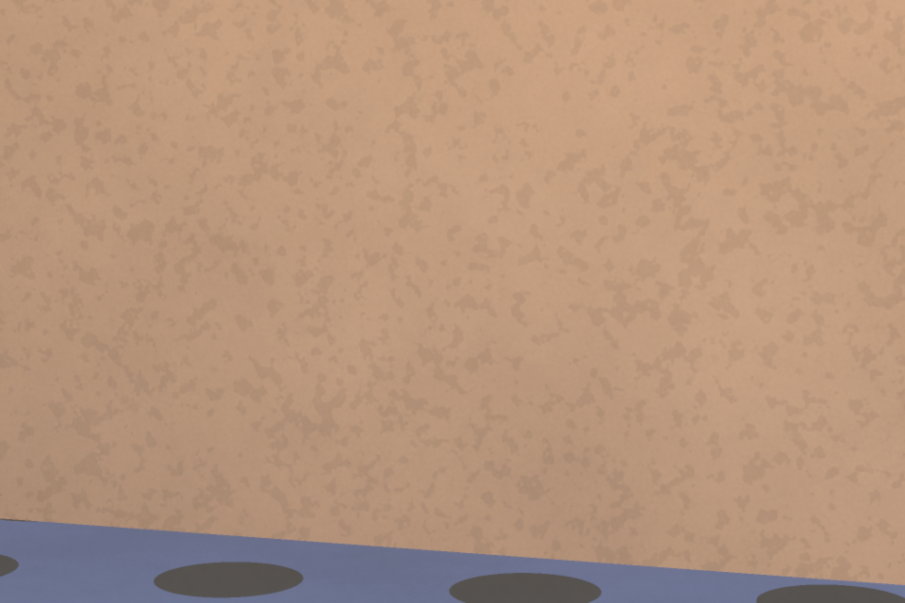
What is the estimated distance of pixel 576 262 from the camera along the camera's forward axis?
42.9cm

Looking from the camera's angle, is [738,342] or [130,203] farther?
[130,203]

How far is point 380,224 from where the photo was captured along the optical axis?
0.440 m

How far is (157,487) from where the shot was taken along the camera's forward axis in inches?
18.17

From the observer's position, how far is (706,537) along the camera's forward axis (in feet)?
1.401

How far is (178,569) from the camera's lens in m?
0.428

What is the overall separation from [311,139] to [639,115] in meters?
0.067

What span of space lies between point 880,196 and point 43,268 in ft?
0.567

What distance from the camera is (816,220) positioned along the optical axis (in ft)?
1.358

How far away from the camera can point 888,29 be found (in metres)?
0.406

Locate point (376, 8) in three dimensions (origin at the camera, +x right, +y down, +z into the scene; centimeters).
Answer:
(-1.5, -5.7, 43.5)

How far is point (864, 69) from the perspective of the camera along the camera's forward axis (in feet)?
1.339

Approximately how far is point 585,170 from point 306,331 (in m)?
0.066

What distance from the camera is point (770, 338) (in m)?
0.419

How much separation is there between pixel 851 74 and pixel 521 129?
0.064 metres

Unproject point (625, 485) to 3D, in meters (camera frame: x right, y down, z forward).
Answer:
(0.033, 0.036, 0.431)

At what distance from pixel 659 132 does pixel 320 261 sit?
7.4 cm

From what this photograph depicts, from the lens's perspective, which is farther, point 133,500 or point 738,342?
point 133,500

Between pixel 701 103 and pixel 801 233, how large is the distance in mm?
31

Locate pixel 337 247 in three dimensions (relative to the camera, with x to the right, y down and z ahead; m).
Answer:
(-0.023, -0.011, 0.443)
